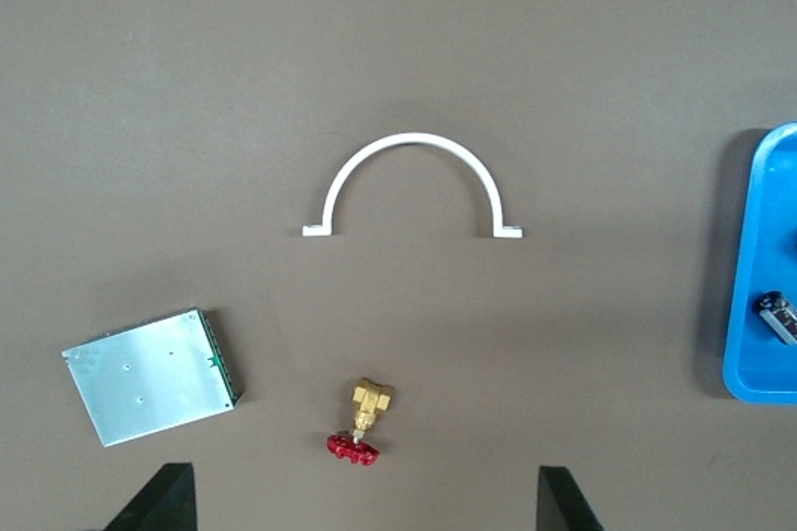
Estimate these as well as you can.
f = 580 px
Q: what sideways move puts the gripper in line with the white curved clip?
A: right: 0.019m
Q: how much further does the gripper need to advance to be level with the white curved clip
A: approximately 0.359m
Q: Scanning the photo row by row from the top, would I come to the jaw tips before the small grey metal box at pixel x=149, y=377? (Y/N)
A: N
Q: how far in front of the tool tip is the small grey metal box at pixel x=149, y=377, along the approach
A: approximately 0.357m
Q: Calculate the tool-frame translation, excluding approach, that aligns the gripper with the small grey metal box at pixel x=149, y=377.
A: left: 0.220m, down: 0.060m
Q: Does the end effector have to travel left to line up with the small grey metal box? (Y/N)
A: Y
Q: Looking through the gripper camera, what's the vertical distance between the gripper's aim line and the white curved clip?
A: up: 0.154m
